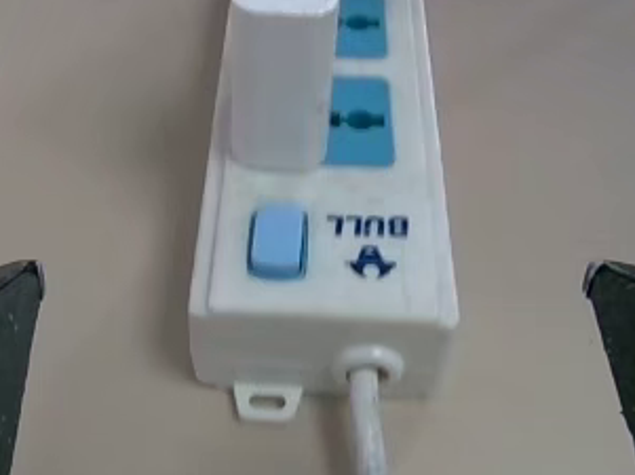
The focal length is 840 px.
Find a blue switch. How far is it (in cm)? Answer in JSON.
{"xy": [277, 258], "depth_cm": 17.5}
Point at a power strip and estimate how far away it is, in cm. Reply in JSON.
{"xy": [323, 279], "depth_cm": 17.6}
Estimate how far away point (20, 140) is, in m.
0.245
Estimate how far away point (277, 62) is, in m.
0.172
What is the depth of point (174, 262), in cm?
21.9
